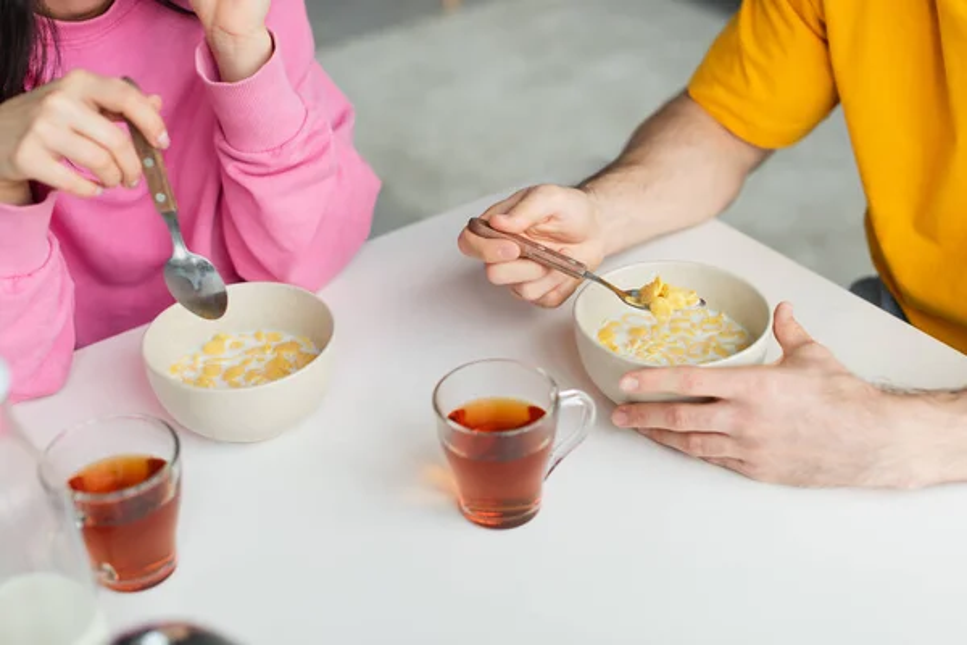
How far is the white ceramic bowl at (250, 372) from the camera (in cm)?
98.4
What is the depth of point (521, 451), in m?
0.890
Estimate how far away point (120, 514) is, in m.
0.843
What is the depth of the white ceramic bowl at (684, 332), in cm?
105.4
